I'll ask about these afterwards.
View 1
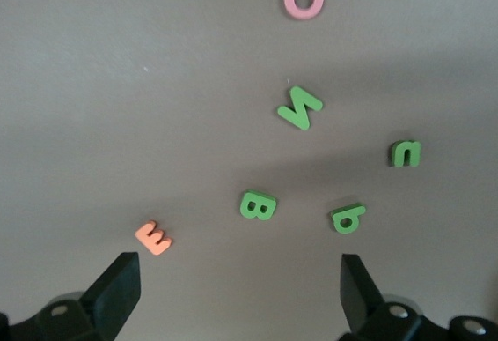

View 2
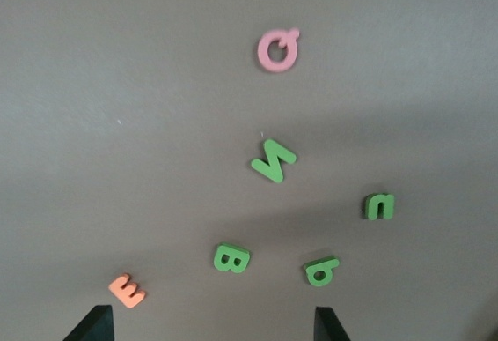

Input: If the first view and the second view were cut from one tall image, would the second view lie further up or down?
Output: Up.
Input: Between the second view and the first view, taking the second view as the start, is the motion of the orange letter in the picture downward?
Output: No.
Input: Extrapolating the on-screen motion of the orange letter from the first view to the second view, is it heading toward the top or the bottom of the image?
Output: The bottom.
